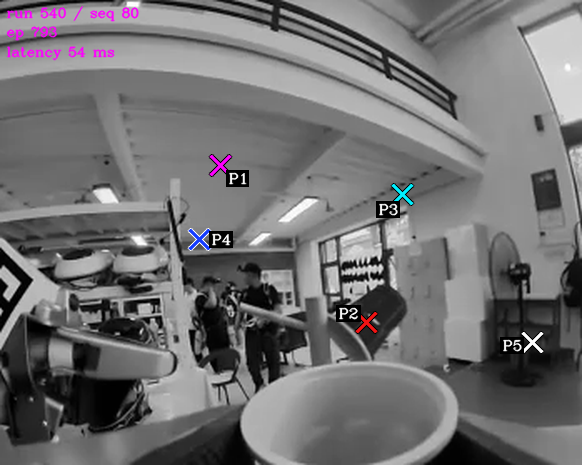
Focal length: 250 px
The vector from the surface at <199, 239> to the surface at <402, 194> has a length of four hundred fifteen centimetres.
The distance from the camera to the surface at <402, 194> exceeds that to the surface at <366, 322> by three hundred sixty-seven centimetres.
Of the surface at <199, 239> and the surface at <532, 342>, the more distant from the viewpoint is the surface at <199, 239>.
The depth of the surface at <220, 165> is three hundred nineteen centimetres.
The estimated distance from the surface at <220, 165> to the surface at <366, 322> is three hundred twenty-four centimetres.
